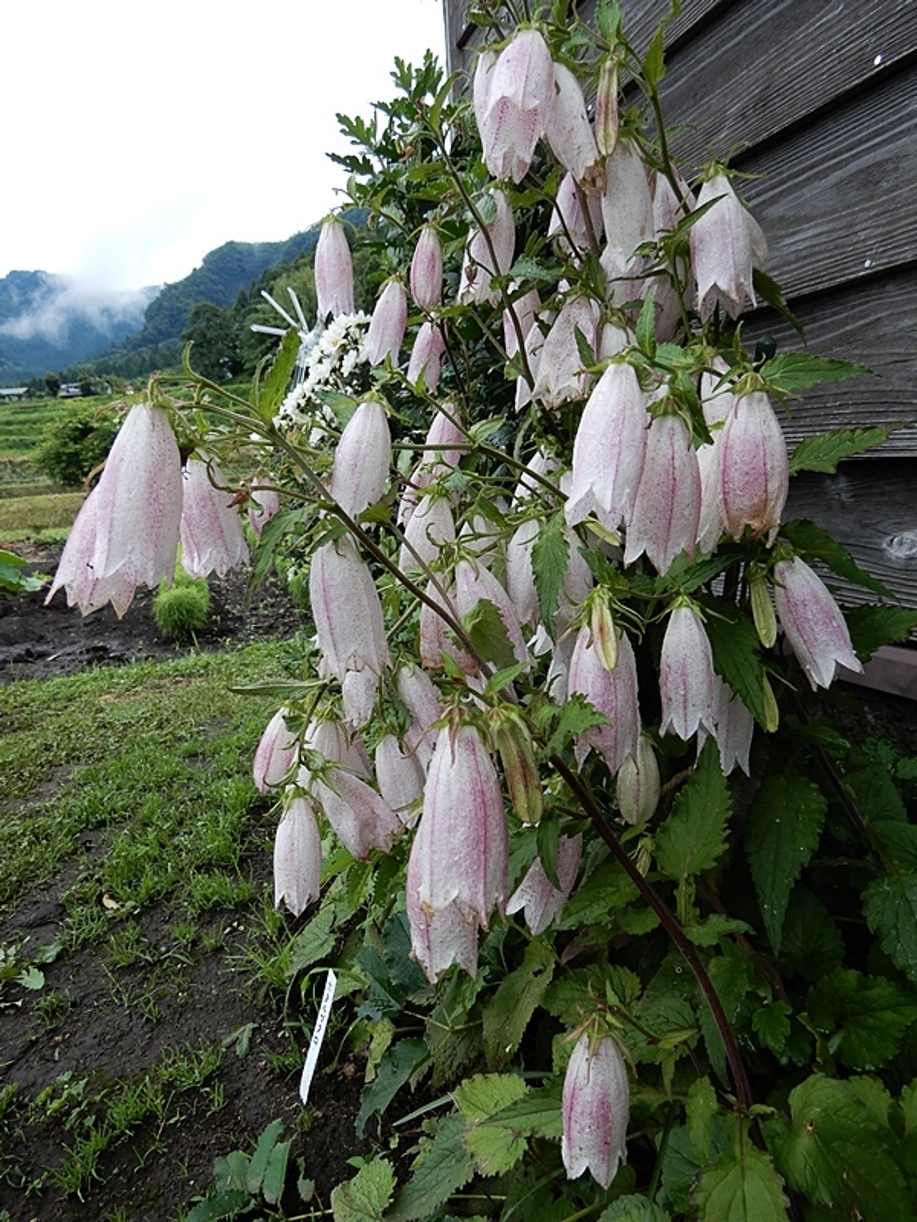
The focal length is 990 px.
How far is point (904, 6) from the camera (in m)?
0.580
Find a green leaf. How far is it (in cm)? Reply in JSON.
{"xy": [781, 842], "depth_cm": 41.7}
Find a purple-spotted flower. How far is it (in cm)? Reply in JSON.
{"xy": [595, 1109], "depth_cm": 37.3}
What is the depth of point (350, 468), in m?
0.400
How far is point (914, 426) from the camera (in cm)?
62.2
